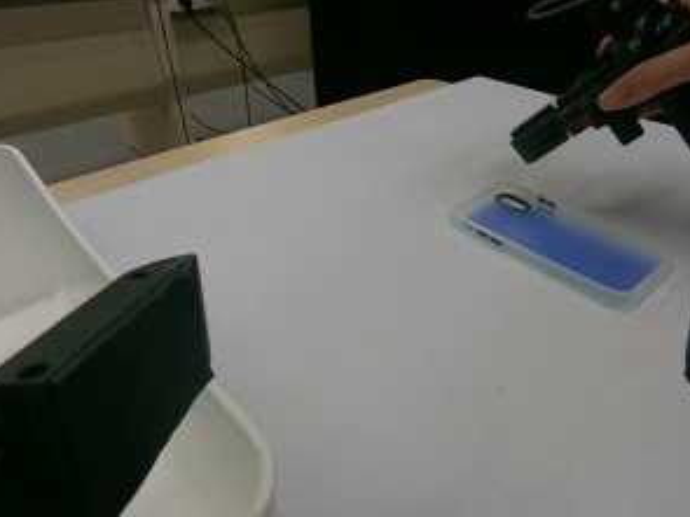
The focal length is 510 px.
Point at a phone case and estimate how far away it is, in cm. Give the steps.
Location: (567, 244)
Endpoints: (474, 197), (653, 287)
Size in pixels = sqrt((653 - 474)^2 + (287 - 197)^2) = 200 px
Physical size: about 15.4 cm
Distance = focal length * physical size / size in pixels = 510 * 15.4 / 200 = 39.3 cm
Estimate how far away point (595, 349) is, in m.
0.280
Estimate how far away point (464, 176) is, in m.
0.461
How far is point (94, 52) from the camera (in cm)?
138.8
